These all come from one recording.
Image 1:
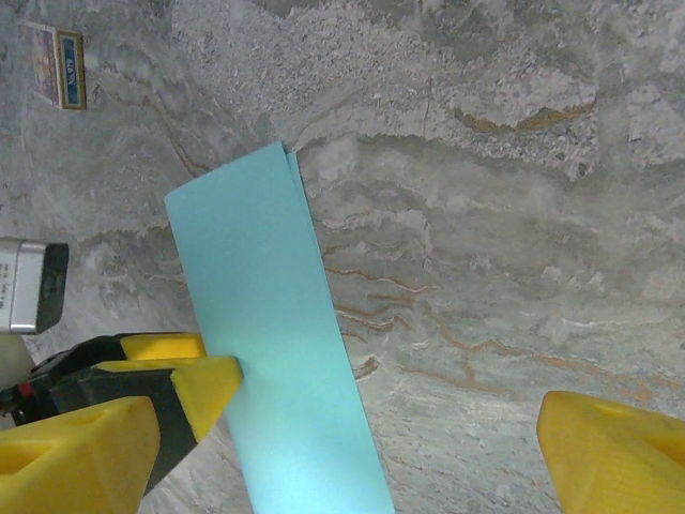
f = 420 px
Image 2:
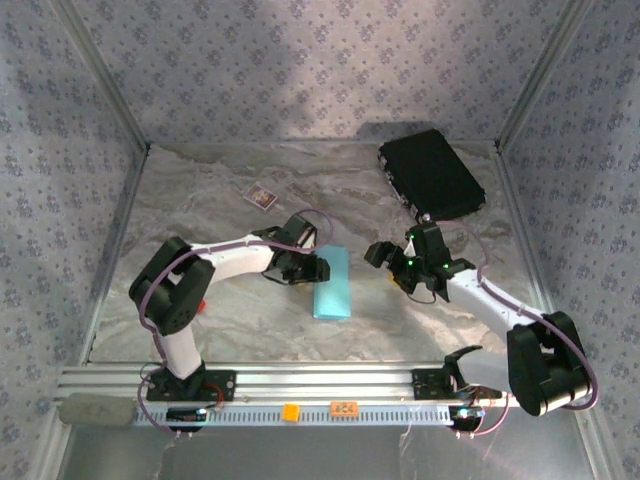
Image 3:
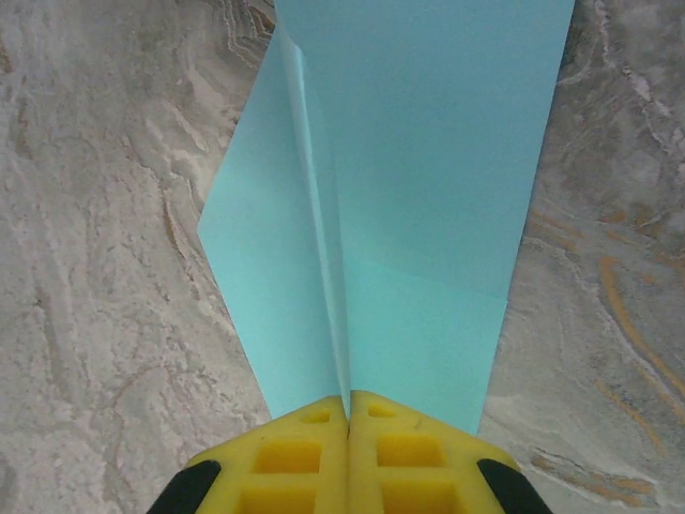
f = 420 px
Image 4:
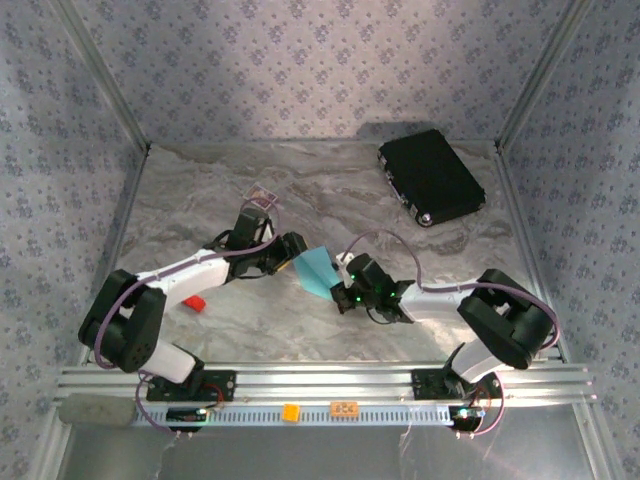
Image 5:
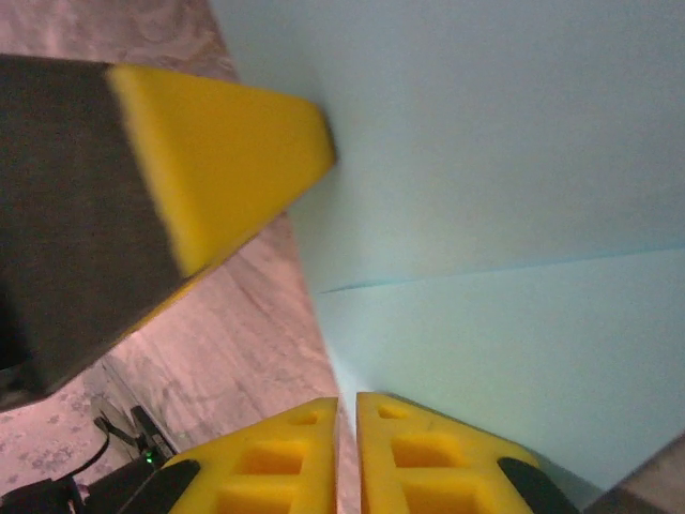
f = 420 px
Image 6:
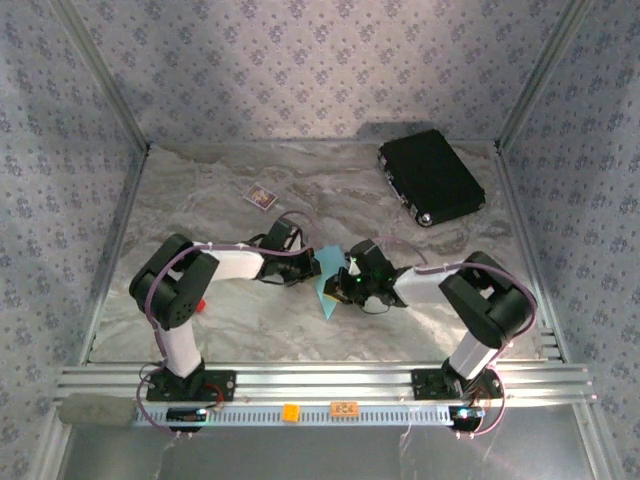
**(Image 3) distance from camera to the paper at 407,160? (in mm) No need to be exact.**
122 millimeters.

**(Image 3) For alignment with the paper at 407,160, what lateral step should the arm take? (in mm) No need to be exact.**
18 millimeters to the right.

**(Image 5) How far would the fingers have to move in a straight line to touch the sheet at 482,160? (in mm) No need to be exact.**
61 millimeters.

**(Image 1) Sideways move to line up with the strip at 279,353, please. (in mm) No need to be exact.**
35 millimeters to the left.

